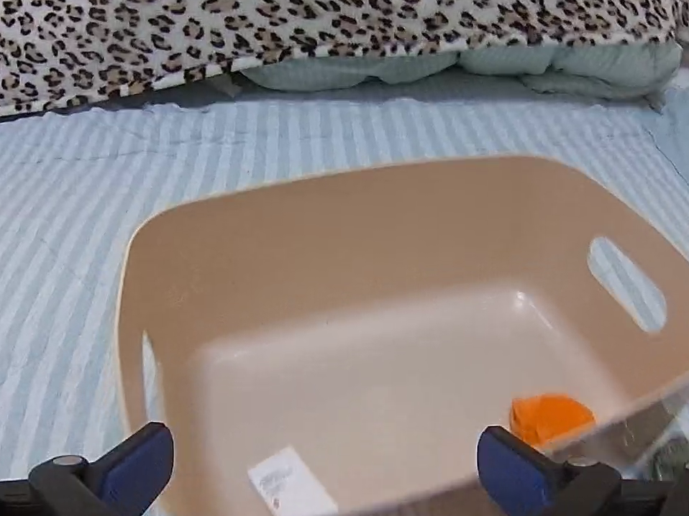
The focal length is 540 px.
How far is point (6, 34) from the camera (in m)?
0.543
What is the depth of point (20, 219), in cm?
45.7
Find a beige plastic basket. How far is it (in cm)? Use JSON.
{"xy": [398, 208], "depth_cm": 34.1}
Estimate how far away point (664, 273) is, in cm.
27.5
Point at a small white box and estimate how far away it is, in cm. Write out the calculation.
Pixel: (292, 482)
Edges: (267, 508), (315, 475)
Size in the image = sqrt((315 - 267)**2 + (508 - 475)**2) = 58 px
Physical size ~ 3.3 cm
Depth = focal length * physical size / size in the image = 540 * 3.3 / 58 = 30.7 cm
